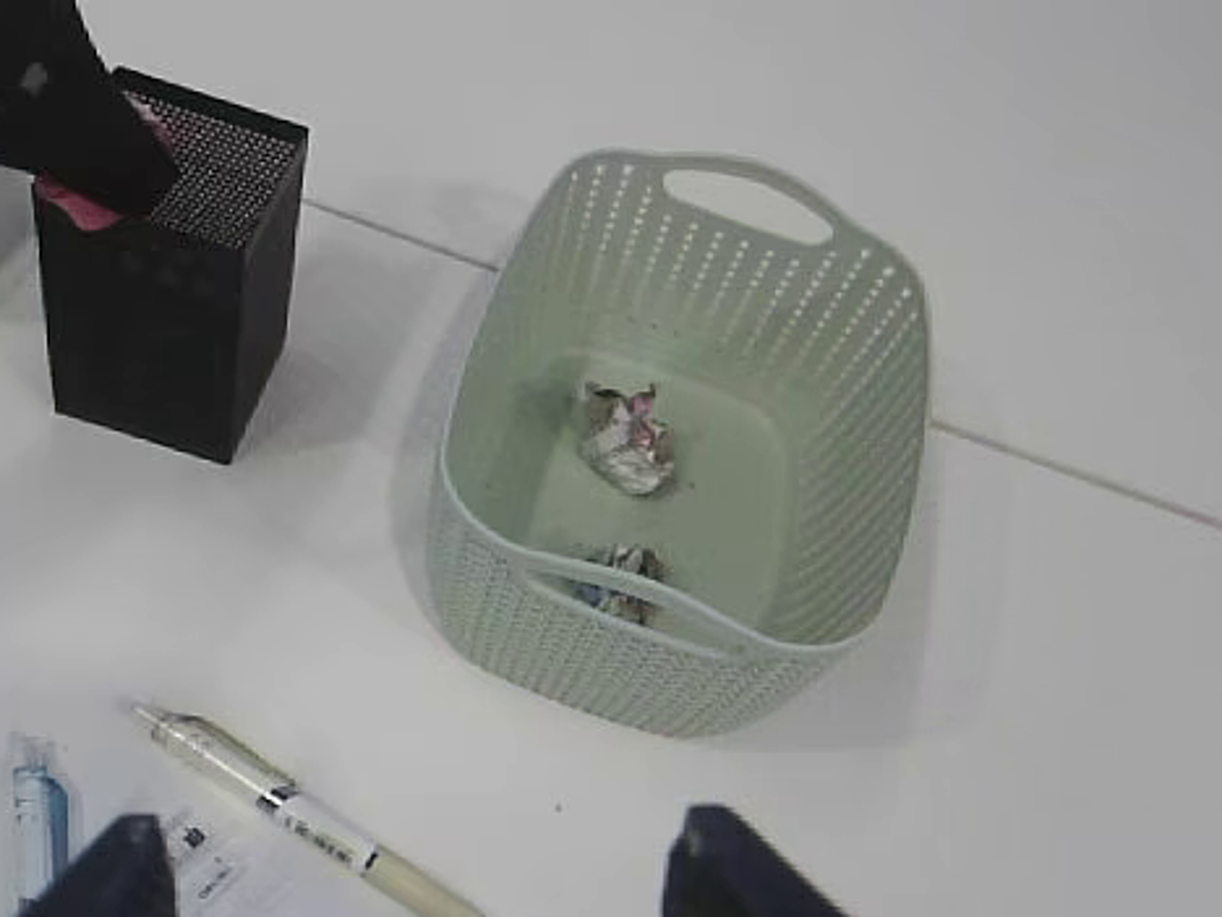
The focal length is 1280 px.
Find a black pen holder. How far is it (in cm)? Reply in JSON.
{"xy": [165, 301], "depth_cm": 43.4}
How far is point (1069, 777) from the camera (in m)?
0.477
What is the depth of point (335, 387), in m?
0.530
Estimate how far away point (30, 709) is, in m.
0.427
